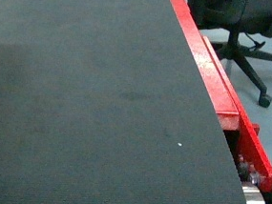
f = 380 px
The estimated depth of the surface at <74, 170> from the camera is 15 inches.
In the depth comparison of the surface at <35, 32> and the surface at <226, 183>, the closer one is the surface at <226, 183>.
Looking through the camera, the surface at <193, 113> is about 19 inches away.
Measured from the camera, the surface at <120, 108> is 19 inches away.
